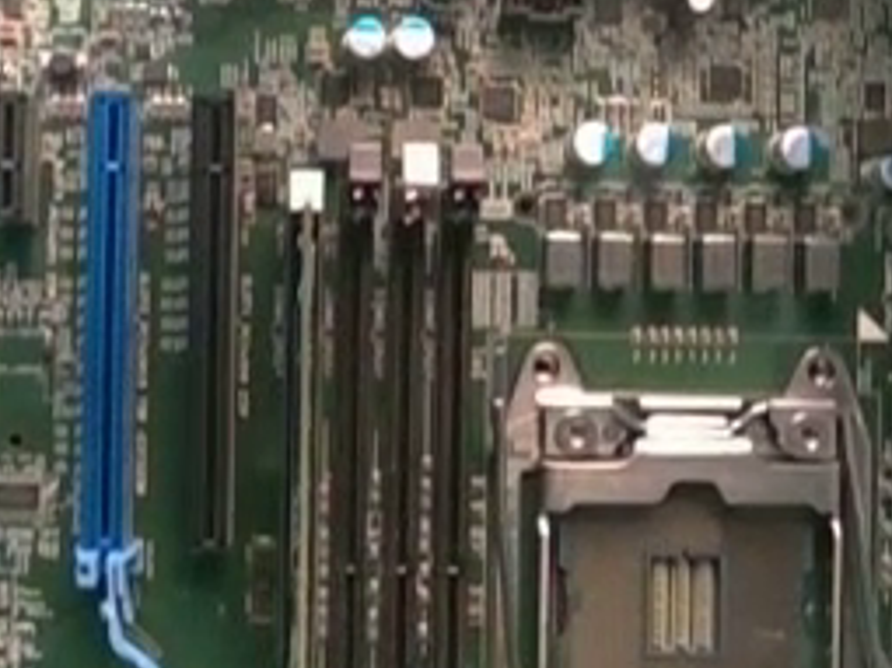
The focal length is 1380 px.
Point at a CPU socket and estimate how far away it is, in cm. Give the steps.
Pixel: (690, 666)
Endpoints: (491, 599), (875, 603)
Apparent size = √((875 - 491)² + (603 - 599)²) = 384 px
Real size ≈ 7.8 cm
Distance = focal length · real size / apparent size = 1380 · 7.8 / 384 = 28.0 cm
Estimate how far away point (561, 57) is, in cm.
28.2
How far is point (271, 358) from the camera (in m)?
0.281
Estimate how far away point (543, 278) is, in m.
0.279
